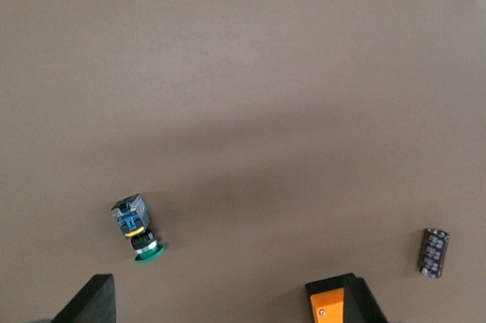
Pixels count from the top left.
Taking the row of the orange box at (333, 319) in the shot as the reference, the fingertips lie above it.
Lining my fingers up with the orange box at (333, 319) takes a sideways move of 107 millimeters right.
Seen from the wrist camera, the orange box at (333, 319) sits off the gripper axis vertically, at 195 millimeters down.
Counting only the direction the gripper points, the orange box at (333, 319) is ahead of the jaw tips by 300 millimeters.
